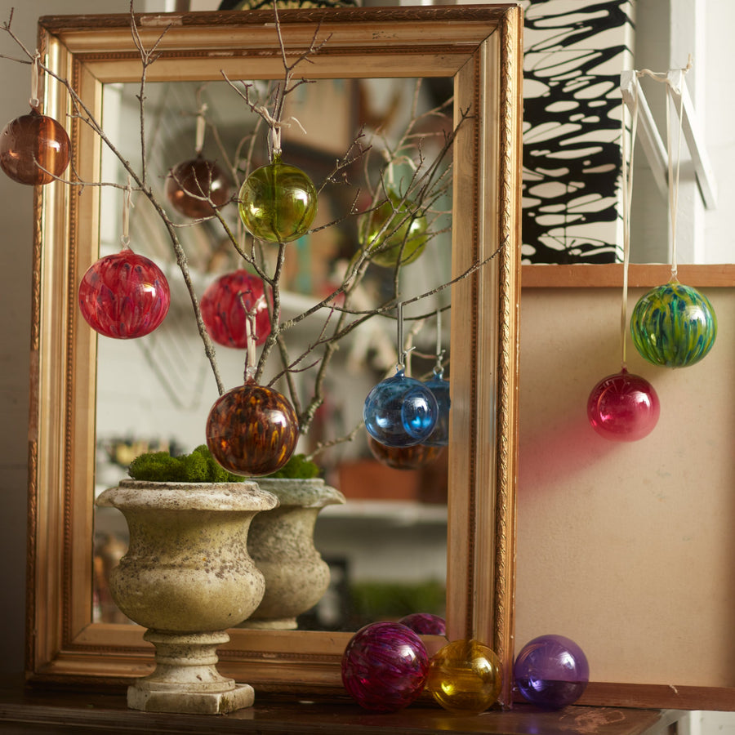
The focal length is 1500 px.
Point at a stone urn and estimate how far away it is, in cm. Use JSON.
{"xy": [188, 586], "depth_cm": 156.5}
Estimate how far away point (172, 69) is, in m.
1.780
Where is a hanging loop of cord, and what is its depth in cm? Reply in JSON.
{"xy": [627, 211], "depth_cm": 173.9}
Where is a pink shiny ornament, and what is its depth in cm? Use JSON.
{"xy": [124, 296], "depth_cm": 162.9}
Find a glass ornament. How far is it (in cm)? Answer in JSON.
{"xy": [252, 429], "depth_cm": 152.0}
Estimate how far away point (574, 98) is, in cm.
181.6
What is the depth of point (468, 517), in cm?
168.5
